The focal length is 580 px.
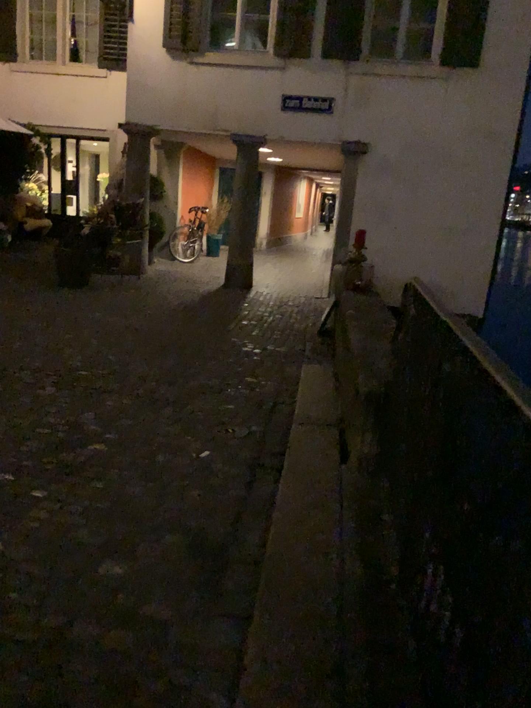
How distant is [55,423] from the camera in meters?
3.39

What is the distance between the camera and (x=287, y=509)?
2.61 metres

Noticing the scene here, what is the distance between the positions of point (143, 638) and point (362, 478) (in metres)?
1.43

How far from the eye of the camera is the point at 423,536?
1904mm

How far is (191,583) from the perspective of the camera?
2.13 m

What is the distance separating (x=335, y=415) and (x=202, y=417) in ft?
2.86

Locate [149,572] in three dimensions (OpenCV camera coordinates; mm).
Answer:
(-424, 834, 2154)

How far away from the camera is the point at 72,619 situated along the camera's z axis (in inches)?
73.5

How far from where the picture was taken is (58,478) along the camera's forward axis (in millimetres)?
2777

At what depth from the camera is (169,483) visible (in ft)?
9.43

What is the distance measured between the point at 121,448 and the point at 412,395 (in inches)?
64.9

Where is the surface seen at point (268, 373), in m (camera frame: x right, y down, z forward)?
(0.03, 0.23, 4.93)

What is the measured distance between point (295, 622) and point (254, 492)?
1.05 meters

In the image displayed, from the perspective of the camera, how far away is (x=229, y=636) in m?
1.89

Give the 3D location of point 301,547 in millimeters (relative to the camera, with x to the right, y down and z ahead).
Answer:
(146, 794, 2305)

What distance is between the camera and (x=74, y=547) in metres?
2.25
